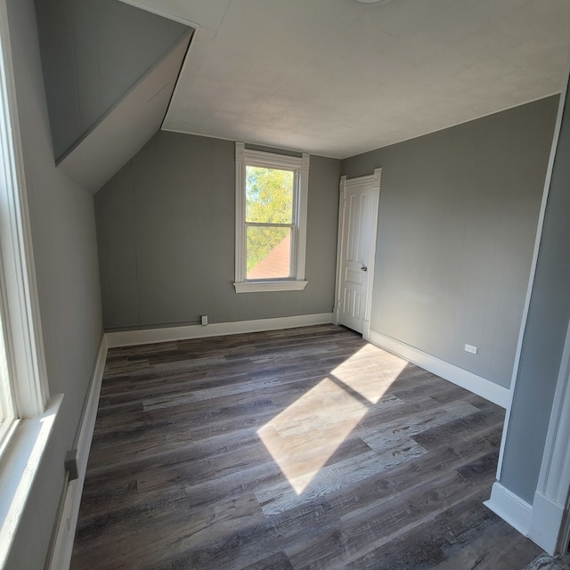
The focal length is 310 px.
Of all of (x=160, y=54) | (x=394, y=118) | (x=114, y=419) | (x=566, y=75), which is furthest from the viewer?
(x=394, y=118)

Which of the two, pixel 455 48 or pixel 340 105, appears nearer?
pixel 455 48

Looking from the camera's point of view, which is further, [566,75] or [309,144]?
[309,144]

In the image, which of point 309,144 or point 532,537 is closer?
point 532,537

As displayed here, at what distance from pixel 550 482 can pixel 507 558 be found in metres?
0.41

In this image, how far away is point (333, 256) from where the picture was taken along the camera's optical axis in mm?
4961

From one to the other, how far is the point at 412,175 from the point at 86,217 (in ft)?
11.2

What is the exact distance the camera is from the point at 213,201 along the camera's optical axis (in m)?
4.01

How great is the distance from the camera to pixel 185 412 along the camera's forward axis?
2.53 metres

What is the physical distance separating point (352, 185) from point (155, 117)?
107 inches

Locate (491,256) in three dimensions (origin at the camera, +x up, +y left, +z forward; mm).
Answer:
(255, -1877, 2861)

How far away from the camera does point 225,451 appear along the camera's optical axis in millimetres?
2098

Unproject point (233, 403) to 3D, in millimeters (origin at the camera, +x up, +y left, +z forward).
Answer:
(-1014, 437, 2680)

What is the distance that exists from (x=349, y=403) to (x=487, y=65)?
2.64 meters

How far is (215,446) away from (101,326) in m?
2.20

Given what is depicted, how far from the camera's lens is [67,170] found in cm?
198

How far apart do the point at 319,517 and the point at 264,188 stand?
12.2 feet

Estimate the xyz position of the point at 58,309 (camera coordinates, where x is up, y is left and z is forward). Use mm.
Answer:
(-126, 1165, 1616)

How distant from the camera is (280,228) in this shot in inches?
177

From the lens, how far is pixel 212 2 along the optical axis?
155cm

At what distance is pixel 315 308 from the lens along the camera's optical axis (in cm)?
498

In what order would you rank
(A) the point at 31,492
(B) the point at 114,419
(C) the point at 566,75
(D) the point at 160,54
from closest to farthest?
(A) the point at 31,492 < (C) the point at 566,75 < (D) the point at 160,54 < (B) the point at 114,419

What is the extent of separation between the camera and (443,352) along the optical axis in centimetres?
332
